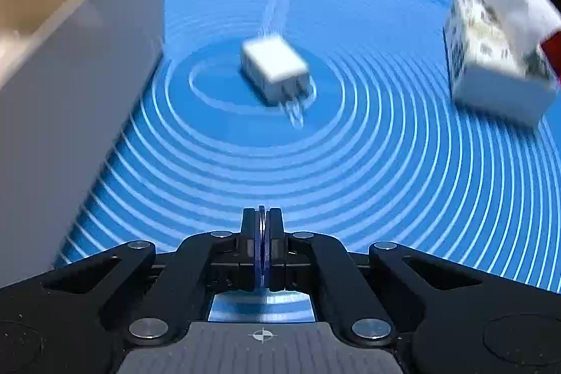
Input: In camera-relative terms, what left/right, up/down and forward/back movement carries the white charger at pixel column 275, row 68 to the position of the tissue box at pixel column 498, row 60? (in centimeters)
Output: right by 18.0 cm, then up by 1.2 cm, then back by 1.3 cm
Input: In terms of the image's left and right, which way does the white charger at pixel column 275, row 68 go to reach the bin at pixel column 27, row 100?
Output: left
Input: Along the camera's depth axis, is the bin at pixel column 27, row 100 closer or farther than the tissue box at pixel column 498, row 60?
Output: closer
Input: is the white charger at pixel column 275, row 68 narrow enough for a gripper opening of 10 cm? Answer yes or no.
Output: yes
